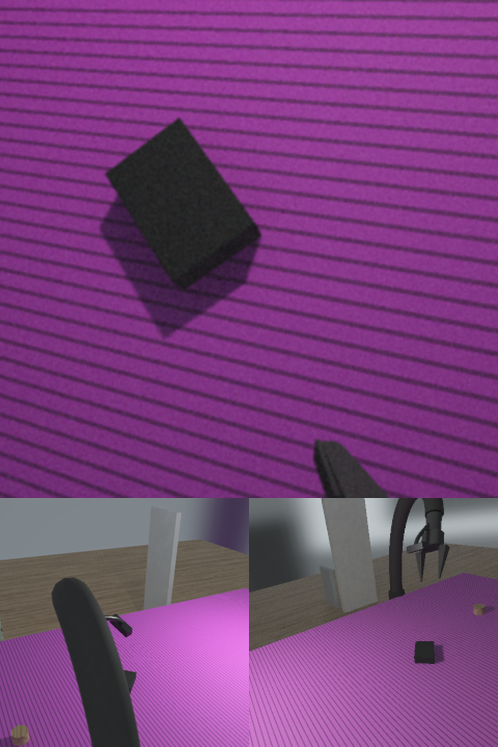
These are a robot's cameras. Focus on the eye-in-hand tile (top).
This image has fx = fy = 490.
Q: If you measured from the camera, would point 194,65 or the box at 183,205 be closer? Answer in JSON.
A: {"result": "box at 183,205"}
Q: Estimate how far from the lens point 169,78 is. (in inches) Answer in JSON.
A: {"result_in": 14.9}
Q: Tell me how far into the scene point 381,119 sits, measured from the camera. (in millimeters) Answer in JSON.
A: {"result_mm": 340}
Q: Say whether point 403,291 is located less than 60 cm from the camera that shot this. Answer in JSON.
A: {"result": true}
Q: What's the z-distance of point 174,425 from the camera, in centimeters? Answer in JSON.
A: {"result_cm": 30.7}
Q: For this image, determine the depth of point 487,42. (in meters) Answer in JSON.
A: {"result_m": 0.341}
